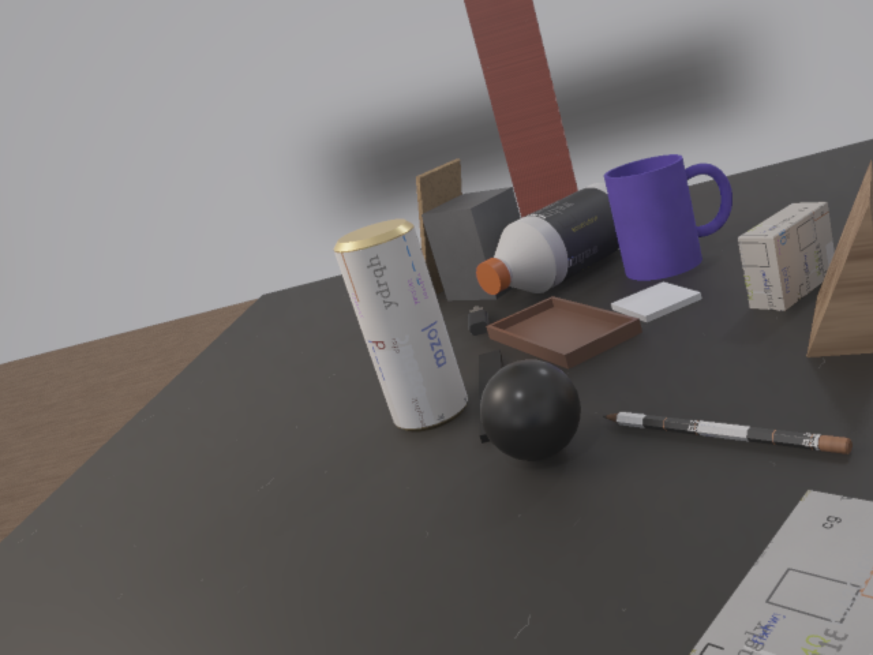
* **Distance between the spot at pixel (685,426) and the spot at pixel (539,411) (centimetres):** 8 centimetres
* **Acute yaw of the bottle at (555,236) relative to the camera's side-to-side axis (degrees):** 39 degrees
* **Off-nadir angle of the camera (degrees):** 72 degrees
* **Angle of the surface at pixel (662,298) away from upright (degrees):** 90 degrees
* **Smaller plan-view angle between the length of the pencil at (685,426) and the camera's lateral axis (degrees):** 44 degrees
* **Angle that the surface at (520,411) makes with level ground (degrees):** 64 degrees
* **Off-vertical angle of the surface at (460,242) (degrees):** 0 degrees
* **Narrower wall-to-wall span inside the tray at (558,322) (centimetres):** 6 centimetres
